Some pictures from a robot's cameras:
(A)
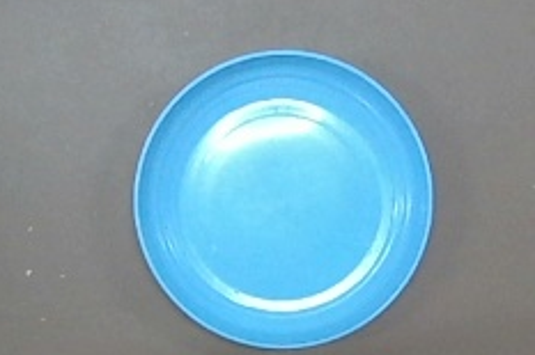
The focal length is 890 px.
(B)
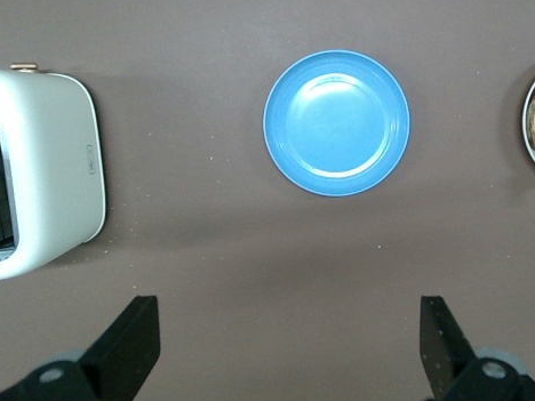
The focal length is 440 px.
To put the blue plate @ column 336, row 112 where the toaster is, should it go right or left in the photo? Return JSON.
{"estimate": "left"}
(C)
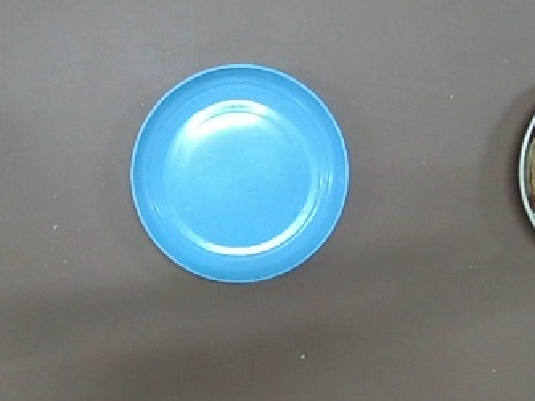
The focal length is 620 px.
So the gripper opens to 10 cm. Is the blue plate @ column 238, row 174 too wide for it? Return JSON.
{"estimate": true}
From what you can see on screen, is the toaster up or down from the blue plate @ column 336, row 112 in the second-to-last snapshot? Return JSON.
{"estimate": "down"}
